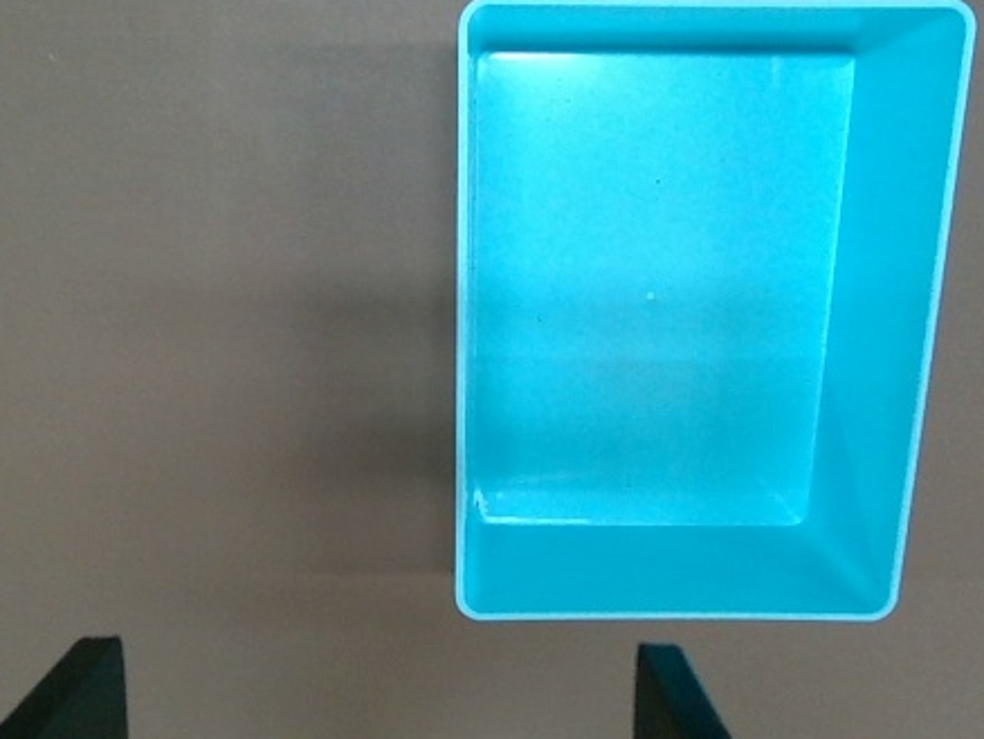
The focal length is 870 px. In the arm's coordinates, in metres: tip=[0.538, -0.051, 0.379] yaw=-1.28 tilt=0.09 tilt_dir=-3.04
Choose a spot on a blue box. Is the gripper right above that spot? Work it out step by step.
Blue box: at (706, 187)
Going straight down, the gripper lands at: (432, 322)
Error right in the picture ≈ 0.164 m
Error up in the picture ≈ 0.080 m
Picture right, in the arm's axes = (cos(yaw), sin(yaw)) = (cos(-1.28), sin(-1.28)) = (0.287, -0.958)
Picture up, in the arm's axes = (-sin(yaw), cos(yaw)) = (0.958, 0.287)
Move = error right × picture right + error up × picture up = 0.164 × (0.287, -0.958) + 0.080 × (0.958, 0.287) = (0.124, -0.134) m
Target = tip + move = (0.538, -0.051) + (0.124, -0.134) = (0.662, -0.185) m
Distance to move = √(0.124² + (-0.134)²) = 0.183 m
Lined up (within 0.02 m)? 0.183 ≥ 0.02, so no
